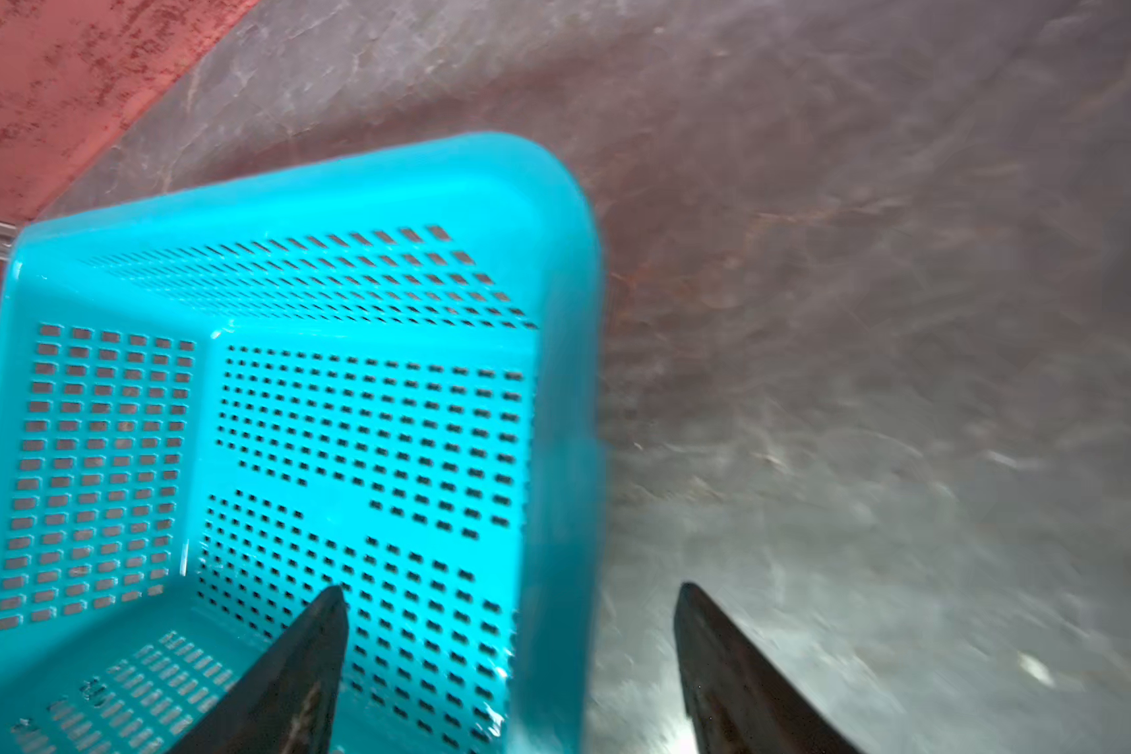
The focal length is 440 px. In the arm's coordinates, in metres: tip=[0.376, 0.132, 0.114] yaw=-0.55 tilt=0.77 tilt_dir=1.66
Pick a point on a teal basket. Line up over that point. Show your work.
Teal basket: pixel (289, 398)
Spot straight below the gripper: (517, 608)
Gap right in the image ≈ -0.214 m
Gap up in the image ≈ 0.053 m
Image right, in the arm's axes = (cos(yaw), sin(yaw)) = (cos(-0.55), sin(-0.55)) = (0.853, -0.523)
Image up, in the arm's axes = (-sin(yaw), cos(yaw)) = (0.523, 0.853)
Move = gap right × image right + gap up × image up = -0.214 × (0.853, -0.523) + 0.053 × (0.523, 0.853) = (-0.155, 0.157) m
Target = tip + move = (0.376, 0.132) + (-0.155, 0.157) = (0.221, 0.289) m
Distance to move = √((-0.155)² + 0.157²) = 0.221 m
Lined up before moving (within 0.02 m)? 0.221 ≥ 0.02, so no
